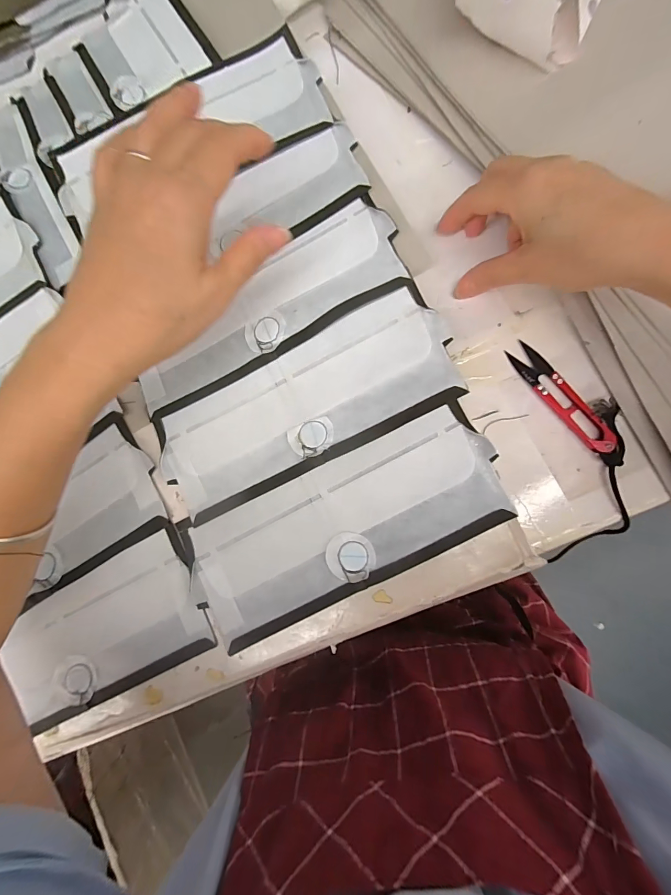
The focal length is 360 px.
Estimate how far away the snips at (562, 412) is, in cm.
27.5
